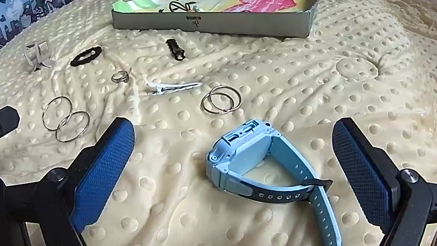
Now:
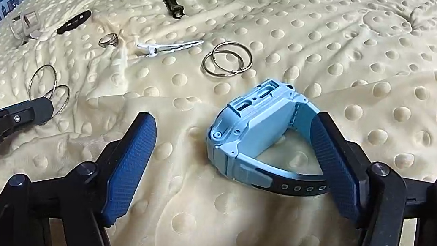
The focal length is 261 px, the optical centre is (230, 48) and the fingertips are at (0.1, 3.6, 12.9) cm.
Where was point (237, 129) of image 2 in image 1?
[228, 154]
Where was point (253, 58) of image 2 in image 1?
[241, 99]
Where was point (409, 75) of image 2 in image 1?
[365, 115]
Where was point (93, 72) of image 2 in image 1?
[111, 105]
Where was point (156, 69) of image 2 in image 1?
[164, 106]
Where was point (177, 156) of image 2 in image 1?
[184, 172]
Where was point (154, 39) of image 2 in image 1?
[159, 79]
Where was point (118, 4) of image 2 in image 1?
[126, 42]
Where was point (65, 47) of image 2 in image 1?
[81, 79]
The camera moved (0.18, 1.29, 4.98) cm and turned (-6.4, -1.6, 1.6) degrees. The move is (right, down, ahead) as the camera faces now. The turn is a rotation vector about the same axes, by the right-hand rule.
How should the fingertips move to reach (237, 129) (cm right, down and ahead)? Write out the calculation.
Same point in image 1: (228, 154)
Lens distortion: small
Corrected for the turn = (228, 154) rotated by (6.4, 1.6, -1.6) degrees = (238, 121)
Shift in y = 121 - 129 = -8 px, too small to triangulate
Estimated depth ~ 11.1 cm
Right of the camera ~ 0.3 cm
Down from the camera ~ 3.6 cm
From the fingertips = (right, down, depth) - fingertips = (0.3, 3.6, 11.1) - (0.1, 3.6, 12.9) = (0.2, 0.0, -1.8) cm
Is that point where the fingertips would close? yes
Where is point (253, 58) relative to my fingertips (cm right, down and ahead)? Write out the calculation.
Same point in image 1: (241, 99)
Lens distortion: too large to triangulate
Estimated depth ~ 19.2 cm
Right of the camera = (x - centre x) * depth / focal length = (253 - 230) * 19.2 / 261 = 1.7 cm
Down from the camera = (y - centre y) * depth / focal length = (58 - 48) * 19.2 / 261 = 0.7 cm
From the fingertips = (right, down, depth) - fingertips = (1.7, 0.7, 19.2) - (0.1, 3.6, 12.9) = (1.6, -2.9, 6.3) cm
Is that point where the fingertips would close? no
